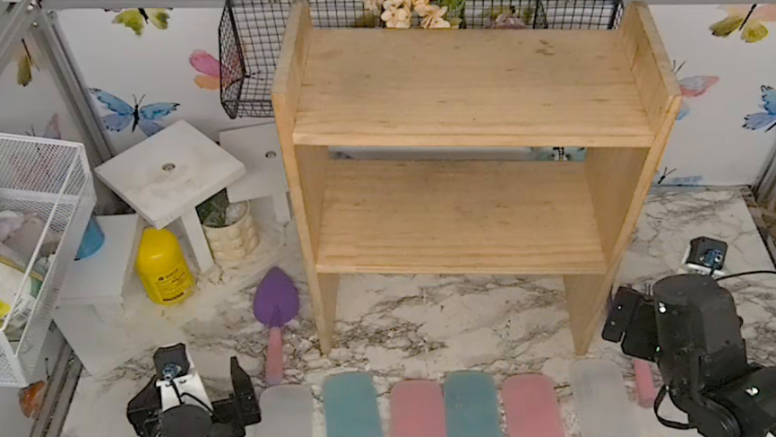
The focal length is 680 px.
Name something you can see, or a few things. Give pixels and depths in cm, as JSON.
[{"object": "small potted plant", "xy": [229, 227], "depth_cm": 106.7}, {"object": "small white stool", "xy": [167, 177], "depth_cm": 94.2}, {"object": "black wire basket", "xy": [247, 34], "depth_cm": 98.6}, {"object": "yellow bottle", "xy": [163, 267], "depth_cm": 99.4}, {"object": "purple toy trowel", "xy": [277, 301], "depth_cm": 108.8}]
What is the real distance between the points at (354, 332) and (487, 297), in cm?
22.3
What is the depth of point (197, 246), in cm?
106.3
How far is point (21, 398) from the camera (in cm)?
98.3
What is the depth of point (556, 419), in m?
0.957
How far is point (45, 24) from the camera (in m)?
0.978
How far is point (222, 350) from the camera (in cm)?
102.9
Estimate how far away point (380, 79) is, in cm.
75.4
